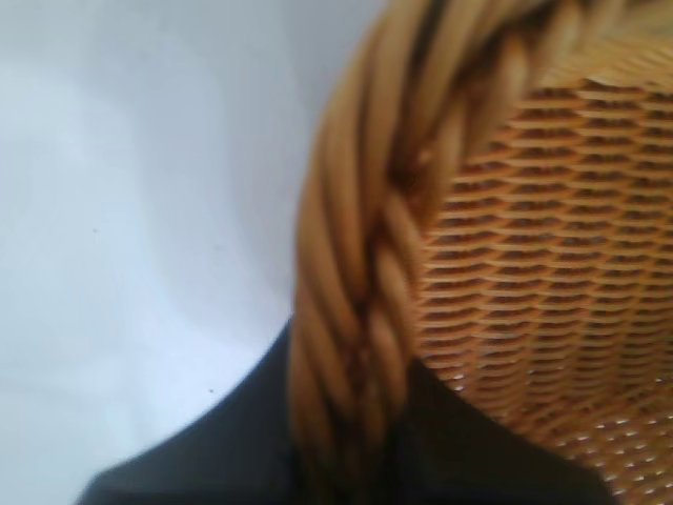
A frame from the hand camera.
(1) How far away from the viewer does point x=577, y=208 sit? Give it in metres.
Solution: 0.176 metres
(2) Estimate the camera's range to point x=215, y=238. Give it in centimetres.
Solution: 16.3 centimetres
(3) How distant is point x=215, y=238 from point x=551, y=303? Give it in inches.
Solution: 4.5 inches
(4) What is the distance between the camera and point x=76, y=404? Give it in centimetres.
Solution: 17.8 centimetres
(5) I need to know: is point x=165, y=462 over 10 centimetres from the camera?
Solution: nope
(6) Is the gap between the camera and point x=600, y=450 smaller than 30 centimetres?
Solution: yep
